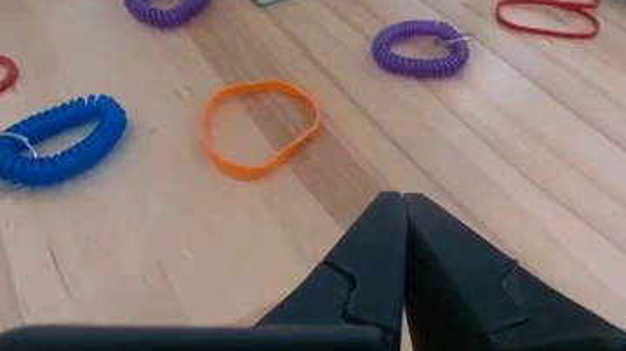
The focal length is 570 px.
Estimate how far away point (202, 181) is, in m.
0.239
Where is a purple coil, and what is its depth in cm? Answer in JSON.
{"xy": [418, 68], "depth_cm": 30.1}
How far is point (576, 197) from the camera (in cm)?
24.7
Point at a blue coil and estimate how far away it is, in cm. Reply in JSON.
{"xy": [23, 169], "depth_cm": 22.5}
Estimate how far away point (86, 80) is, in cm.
28.3
